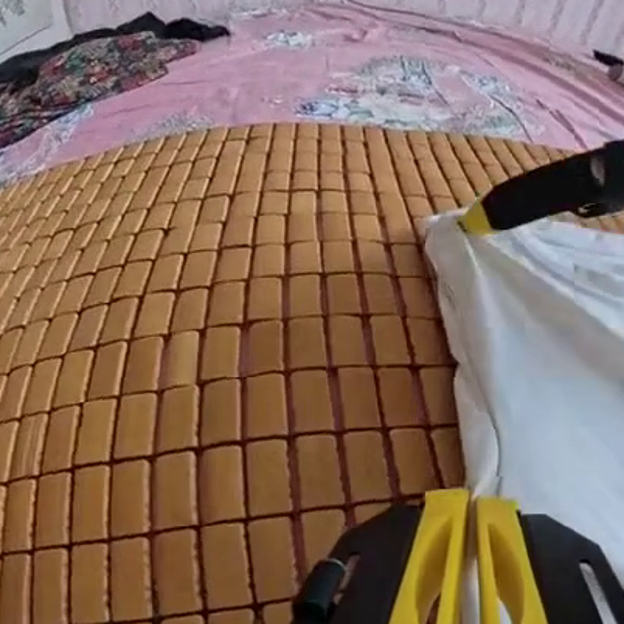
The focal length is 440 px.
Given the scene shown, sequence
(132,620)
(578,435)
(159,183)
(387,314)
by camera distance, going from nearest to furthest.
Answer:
(132,620) < (578,435) < (387,314) < (159,183)

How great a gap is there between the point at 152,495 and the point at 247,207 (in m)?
0.238

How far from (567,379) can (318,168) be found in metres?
0.297

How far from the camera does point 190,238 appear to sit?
349mm

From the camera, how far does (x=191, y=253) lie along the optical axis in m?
0.331

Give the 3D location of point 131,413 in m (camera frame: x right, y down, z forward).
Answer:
(-0.101, 0.047, 0.238)

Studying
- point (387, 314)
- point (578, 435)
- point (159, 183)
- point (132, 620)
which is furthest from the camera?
point (159, 183)

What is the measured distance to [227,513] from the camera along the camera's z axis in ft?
0.634

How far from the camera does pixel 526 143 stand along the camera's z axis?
506 mm

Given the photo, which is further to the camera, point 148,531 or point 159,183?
point 159,183

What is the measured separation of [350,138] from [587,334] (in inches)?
12.86

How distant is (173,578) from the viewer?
174 millimetres

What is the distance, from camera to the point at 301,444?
214mm

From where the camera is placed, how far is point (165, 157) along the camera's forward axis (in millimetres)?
466

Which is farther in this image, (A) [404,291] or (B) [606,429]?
(A) [404,291]

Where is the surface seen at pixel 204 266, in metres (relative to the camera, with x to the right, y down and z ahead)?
(-0.075, -0.034, 0.320)

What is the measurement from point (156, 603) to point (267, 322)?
0.538 ft

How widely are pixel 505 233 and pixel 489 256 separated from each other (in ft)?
0.127

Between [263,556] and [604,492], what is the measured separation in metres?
0.183

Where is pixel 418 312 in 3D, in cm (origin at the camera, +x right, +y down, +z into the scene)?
(6.6, -0.1, 28.1)

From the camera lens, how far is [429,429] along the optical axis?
22.1 cm

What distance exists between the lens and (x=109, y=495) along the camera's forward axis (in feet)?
0.678
